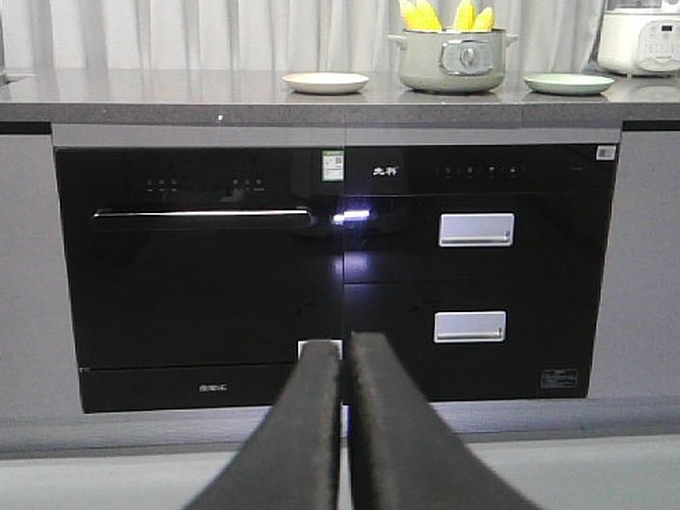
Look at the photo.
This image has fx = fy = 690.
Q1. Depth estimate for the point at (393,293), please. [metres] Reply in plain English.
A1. 1.56 m.

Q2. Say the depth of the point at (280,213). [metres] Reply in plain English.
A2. 1.46 m or so.

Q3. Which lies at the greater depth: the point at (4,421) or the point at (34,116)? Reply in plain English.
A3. The point at (4,421) is deeper.

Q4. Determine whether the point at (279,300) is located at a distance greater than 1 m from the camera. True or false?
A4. True.

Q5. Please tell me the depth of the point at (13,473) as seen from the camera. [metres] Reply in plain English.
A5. 1.57 m or so.

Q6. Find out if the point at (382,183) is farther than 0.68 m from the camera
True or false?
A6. True.

